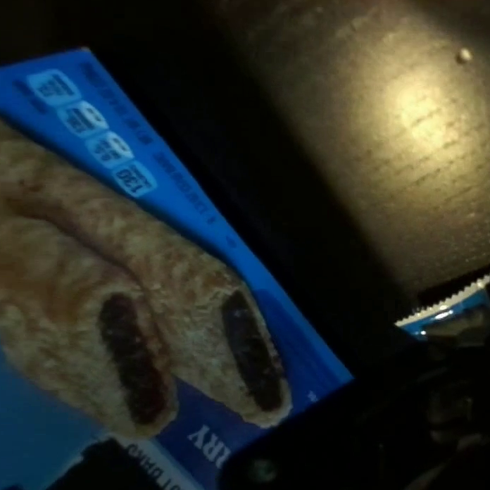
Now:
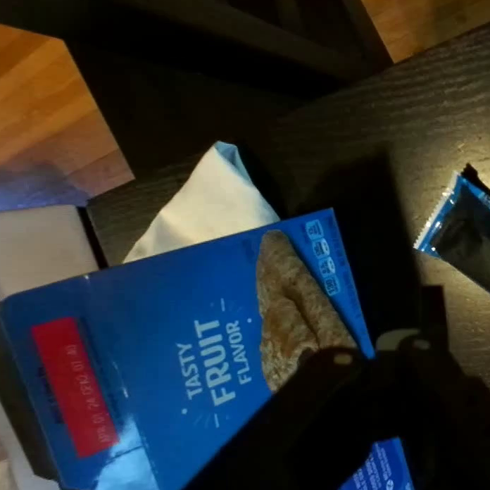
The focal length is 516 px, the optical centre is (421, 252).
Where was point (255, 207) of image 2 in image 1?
out of view
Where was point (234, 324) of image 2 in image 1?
out of view
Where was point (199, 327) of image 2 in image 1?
out of view
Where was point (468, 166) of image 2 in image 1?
out of view
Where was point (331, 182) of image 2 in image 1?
[66, 3]
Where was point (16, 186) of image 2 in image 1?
out of view
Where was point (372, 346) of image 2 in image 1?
[256, 259]
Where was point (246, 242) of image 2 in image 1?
out of view
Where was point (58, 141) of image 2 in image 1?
out of view
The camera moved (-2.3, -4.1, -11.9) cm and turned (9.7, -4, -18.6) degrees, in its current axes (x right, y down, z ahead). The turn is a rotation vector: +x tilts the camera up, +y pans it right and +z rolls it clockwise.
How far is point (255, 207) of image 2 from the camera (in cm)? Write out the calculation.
In image 1: out of view, so can't triangulate
Depth ≈ 31.9 cm
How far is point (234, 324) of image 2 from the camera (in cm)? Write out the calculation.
In image 1: out of view, so can't triangulate
Depth ≈ 24.1 cm
